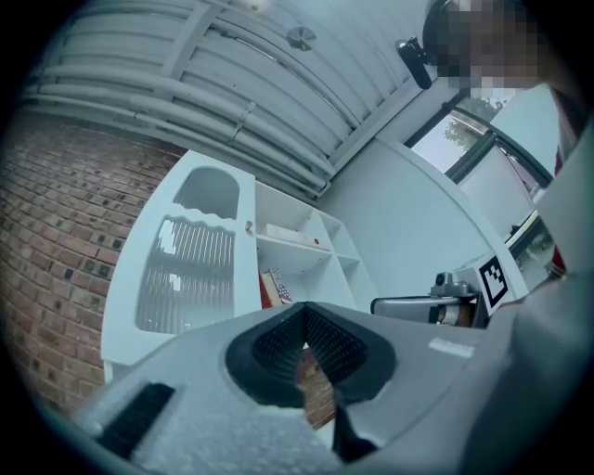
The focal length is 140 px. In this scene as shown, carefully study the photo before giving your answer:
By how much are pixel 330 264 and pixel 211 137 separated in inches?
49.19

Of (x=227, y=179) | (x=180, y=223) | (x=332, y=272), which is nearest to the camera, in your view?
(x=180, y=223)

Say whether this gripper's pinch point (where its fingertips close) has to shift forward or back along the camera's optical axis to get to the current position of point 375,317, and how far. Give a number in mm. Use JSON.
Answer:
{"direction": "back", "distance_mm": 32}

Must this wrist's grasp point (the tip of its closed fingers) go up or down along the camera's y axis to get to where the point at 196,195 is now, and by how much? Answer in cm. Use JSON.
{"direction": "up", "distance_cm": 17.2}

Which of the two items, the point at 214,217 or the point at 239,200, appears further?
the point at 239,200

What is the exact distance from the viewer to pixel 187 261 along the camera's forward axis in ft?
0.798

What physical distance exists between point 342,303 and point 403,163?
1.292 meters

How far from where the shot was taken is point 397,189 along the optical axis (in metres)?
1.034

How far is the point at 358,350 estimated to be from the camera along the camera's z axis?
0.056 metres

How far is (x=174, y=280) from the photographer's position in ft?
0.680

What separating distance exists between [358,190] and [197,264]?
1462 millimetres

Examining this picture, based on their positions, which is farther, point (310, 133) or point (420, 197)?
point (310, 133)

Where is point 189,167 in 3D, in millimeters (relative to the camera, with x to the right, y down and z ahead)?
(-375, -233, 375)

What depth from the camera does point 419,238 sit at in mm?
835

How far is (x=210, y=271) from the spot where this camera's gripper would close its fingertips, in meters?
0.255

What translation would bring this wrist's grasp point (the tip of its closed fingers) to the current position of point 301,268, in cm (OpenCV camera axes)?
(-0.3, 11.1, 58.2)

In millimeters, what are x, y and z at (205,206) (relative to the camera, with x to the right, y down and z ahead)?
(-265, -83, 345)

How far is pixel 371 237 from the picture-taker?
1.138 m

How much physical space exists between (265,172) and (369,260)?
123.2 centimetres

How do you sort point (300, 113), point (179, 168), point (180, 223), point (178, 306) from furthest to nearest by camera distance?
point (300, 113) → point (179, 168) → point (180, 223) → point (178, 306)

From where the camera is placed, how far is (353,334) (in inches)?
2.49

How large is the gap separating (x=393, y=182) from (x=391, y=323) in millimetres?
1380

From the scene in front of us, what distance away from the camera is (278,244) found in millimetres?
485

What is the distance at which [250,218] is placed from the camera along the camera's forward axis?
424 millimetres

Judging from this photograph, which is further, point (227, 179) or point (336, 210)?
point (336, 210)

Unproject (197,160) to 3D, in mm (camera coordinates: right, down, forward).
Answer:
(-381, -278, 413)

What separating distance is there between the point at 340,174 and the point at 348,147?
1.122 feet
